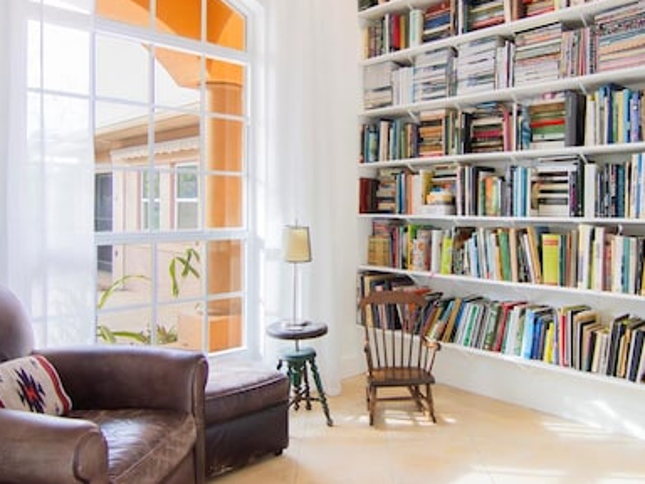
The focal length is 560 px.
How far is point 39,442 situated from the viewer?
1.56m

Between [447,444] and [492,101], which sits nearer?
[447,444]

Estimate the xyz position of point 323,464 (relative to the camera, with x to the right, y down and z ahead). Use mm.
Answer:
(11, 1061, 2718)

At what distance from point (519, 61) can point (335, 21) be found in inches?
52.4

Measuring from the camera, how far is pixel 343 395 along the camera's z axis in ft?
12.1

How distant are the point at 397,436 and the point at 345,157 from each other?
1.96m

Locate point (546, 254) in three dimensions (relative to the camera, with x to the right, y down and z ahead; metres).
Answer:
(1.28, 0.07, 3.10)

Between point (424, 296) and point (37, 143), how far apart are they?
2.23 meters

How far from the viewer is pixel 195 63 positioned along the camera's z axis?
133 inches

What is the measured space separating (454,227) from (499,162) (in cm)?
54

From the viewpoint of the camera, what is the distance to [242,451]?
264 centimetres

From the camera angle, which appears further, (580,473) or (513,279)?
(513,279)

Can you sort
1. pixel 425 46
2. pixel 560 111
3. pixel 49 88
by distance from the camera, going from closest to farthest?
1. pixel 49 88
2. pixel 560 111
3. pixel 425 46

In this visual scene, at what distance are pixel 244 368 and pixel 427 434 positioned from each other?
1.05m

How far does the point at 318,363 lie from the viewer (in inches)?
146

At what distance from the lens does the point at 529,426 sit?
3.14 m

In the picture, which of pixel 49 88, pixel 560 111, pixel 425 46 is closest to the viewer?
pixel 49 88

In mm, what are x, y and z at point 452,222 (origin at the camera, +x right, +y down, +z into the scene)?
(906, -136, 3798)

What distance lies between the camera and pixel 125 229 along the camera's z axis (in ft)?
10.3

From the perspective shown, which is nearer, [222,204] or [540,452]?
[540,452]

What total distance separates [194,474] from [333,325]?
1691 mm

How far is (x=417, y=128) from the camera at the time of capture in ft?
12.4

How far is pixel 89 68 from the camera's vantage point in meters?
2.66
